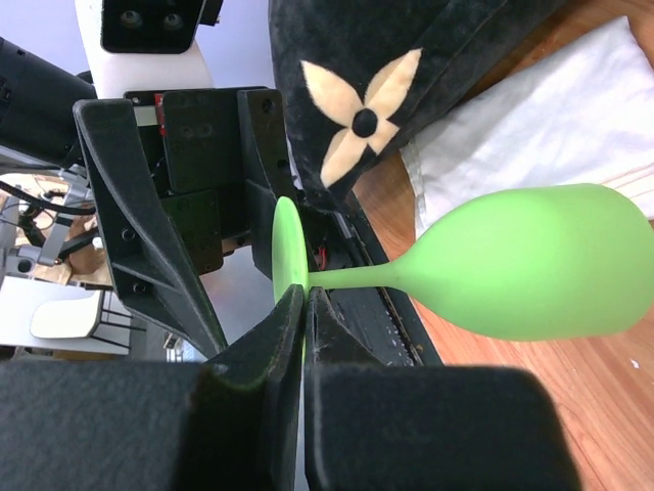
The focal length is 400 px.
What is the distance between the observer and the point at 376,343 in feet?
1.555

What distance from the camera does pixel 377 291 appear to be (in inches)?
19.75

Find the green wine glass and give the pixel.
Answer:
[520, 265]

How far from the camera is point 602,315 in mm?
175

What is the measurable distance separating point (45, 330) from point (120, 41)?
387.8 cm

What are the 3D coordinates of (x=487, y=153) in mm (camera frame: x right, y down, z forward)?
(174, -94, 421)

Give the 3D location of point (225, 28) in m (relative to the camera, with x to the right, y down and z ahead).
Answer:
(-0.166, -0.361, 0.663)

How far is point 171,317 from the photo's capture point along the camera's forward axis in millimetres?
187

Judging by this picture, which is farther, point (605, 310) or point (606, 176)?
point (606, 176)

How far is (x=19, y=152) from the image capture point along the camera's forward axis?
0.740 ft

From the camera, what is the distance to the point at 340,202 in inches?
18.25

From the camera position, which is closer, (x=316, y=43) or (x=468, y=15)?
(x=468, y=15)

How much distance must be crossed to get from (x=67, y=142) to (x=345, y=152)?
267 mm

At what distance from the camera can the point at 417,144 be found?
18.69 inches

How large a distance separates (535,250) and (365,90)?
286 mm

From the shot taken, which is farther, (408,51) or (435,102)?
(435,102)

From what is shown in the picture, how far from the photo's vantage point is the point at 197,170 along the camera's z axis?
8.09 inches

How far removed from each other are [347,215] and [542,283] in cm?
41.6
